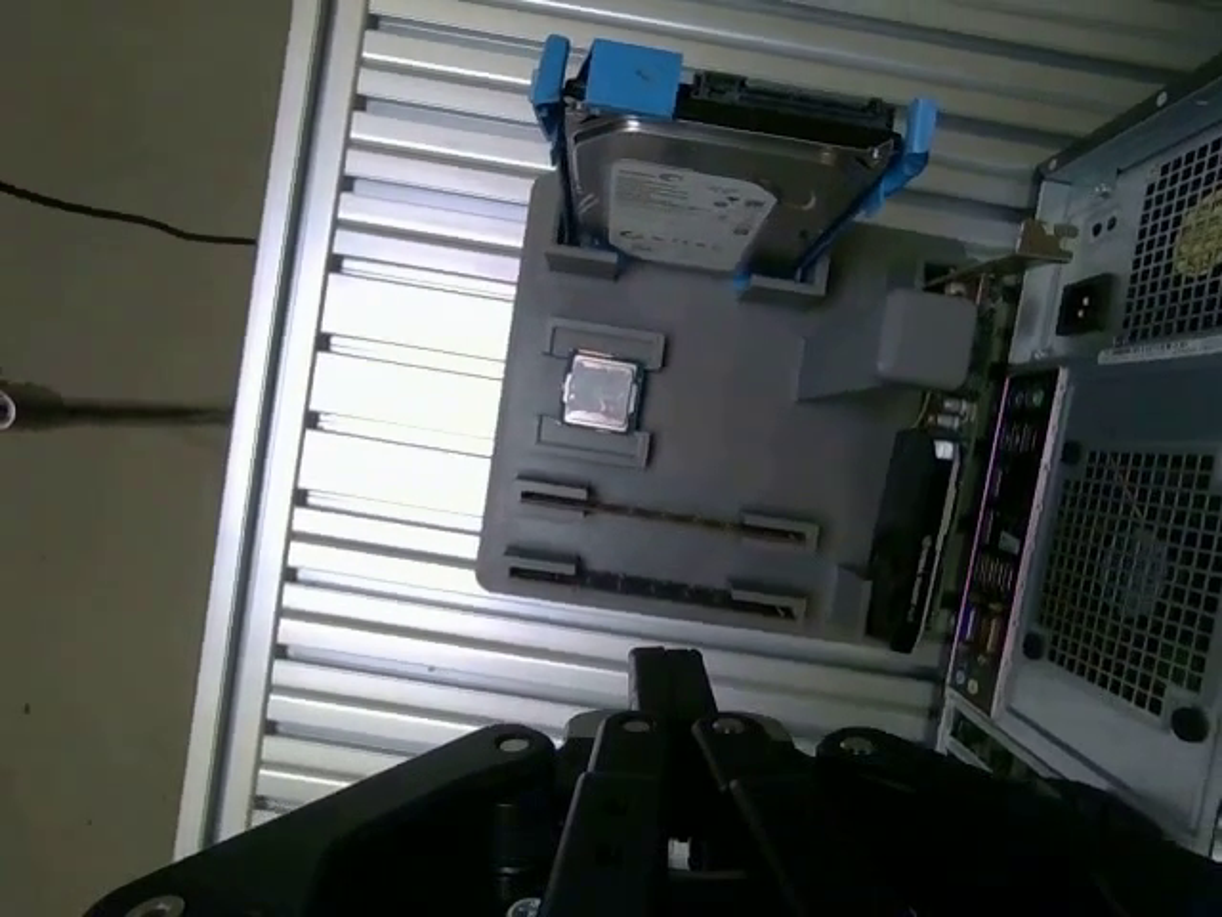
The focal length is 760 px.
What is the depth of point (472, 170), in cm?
37.1
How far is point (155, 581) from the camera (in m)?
1.185
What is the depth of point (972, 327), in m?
0.234
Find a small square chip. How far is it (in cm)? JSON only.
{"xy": [600, 396], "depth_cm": 35.8}
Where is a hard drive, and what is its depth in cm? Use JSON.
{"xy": [718, 172], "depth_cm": 24.6}
